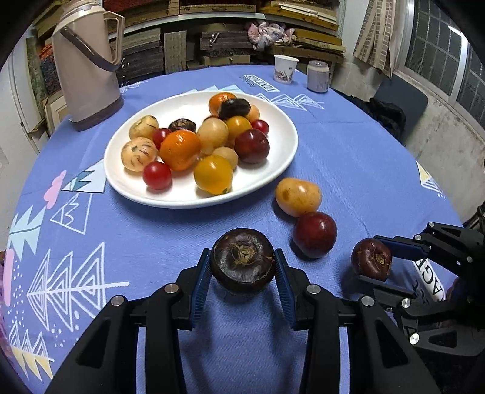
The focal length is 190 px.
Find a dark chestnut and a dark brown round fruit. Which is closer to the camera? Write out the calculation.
Dark chestnut: pixel (233, 107), depth: about 20.8 cm
Dark brown round fruit: pixel (243, 265), depth: about 10.3 cm
Compare the depths: 10.3 < 20.8
Answer: dark brown round fruit
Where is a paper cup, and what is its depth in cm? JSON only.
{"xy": [285, 65], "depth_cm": 40.8}
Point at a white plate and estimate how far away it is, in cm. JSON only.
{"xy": [184, 193], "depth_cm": 18.9}
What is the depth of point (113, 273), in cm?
13.8
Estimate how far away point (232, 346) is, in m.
0.114
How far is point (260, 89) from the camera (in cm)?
40.3
